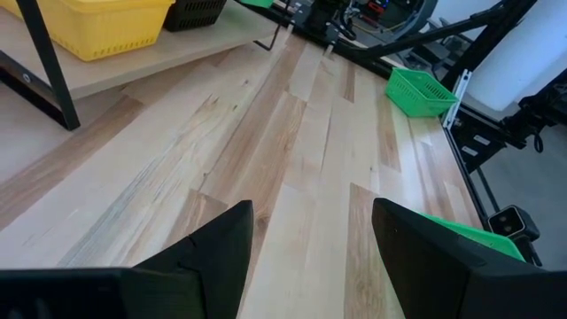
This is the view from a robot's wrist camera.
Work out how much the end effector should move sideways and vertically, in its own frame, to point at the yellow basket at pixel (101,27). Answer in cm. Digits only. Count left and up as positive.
(17.5, 8.2)

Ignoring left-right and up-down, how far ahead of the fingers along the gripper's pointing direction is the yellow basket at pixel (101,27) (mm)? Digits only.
180

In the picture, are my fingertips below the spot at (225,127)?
yes

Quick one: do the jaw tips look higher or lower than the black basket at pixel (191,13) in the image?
lower

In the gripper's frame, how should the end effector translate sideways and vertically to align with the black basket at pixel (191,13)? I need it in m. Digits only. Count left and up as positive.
(0.133, 0.110)

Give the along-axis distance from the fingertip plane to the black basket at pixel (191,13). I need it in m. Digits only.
0.314

